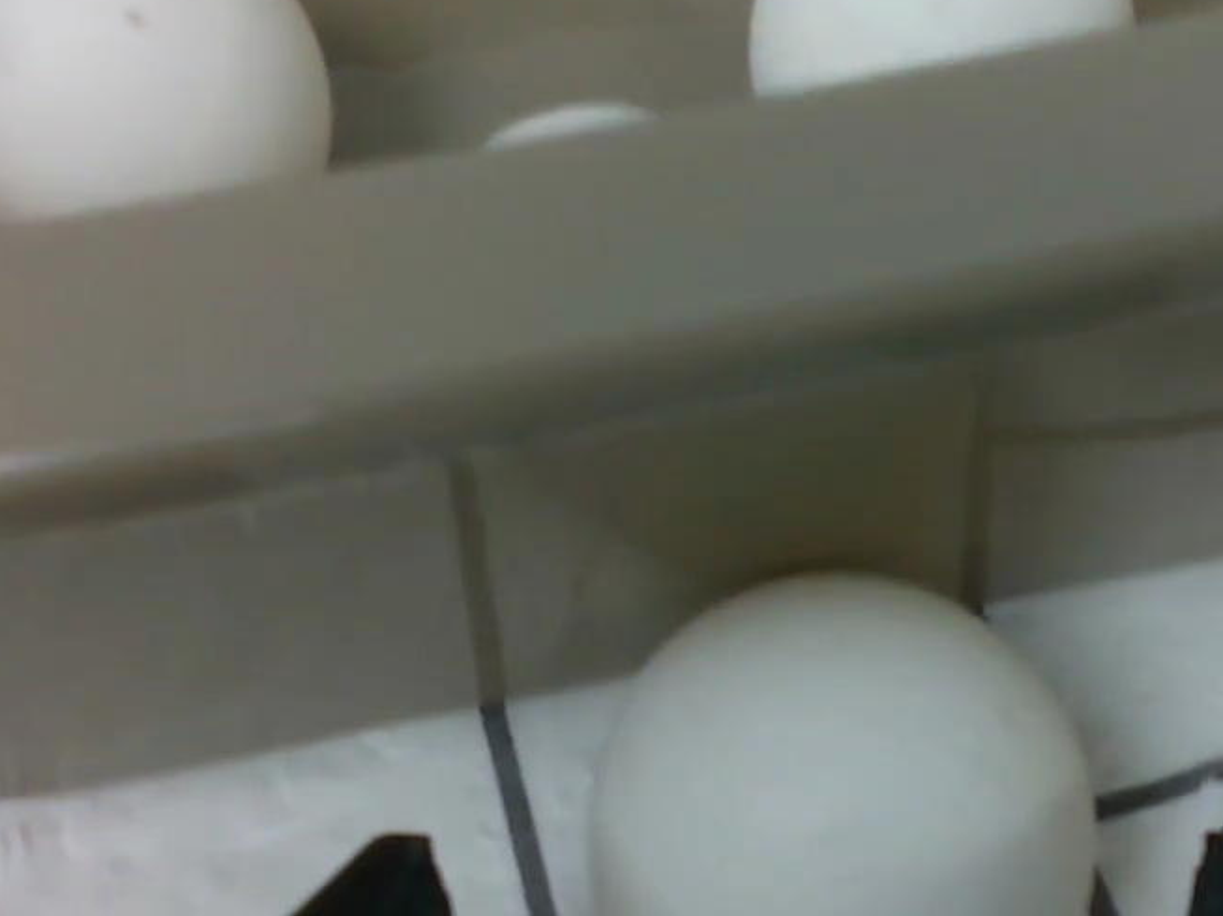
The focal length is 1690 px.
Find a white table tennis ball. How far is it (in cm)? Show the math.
Position in the image: (843, 827)
Endpoints: (592, 836), (1094, 836)
Size in the image = 1094 - 592 = 502 px
True size ≈ 4.0 cm
Distance = focal length × true size / size in the image = 1690 × 4.0 / 502 = 13.5 cm
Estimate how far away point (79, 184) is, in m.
0.165
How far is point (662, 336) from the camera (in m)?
0.076
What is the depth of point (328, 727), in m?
0.157
